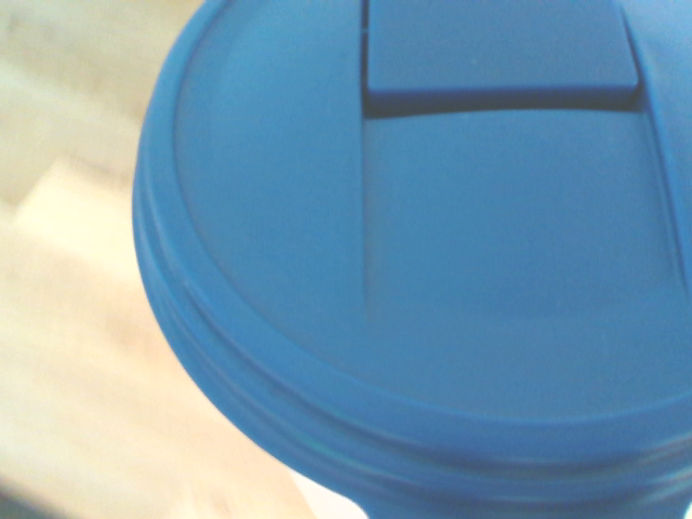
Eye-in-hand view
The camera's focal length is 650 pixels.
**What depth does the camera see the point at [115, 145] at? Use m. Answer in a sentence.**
The camera sees the point at [115, 145] at a depth of 0.466 m.

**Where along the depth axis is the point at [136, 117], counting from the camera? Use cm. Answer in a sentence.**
From where the picture was taken, the point at [136, 117] is about 47.6 cm away.

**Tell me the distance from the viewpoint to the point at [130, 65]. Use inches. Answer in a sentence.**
The point at [130, 65] is at a depth of 19.5 in.

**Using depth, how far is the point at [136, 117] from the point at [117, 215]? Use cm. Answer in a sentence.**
A straight line from the point at [136, 117] to the point at [117, 215] would be 8.0 cm long.

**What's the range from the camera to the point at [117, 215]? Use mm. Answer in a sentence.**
From where the picture was taken, the point at [117, 215] is about 443 mm away.

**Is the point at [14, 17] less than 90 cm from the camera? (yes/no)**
yes

